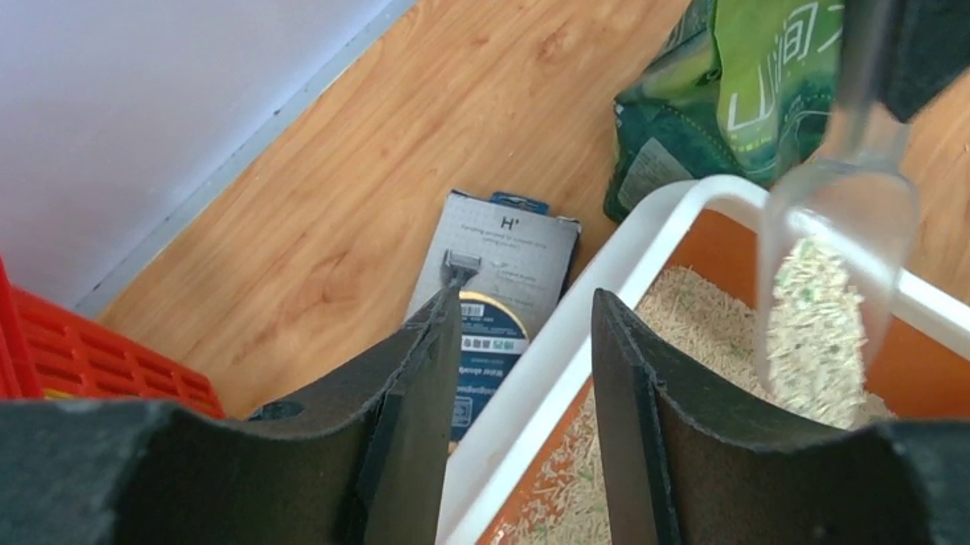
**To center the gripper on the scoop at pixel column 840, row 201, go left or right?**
right

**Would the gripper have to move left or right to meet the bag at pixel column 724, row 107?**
right

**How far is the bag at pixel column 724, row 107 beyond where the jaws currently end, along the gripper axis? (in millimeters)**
171

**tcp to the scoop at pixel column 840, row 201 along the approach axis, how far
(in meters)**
0.072

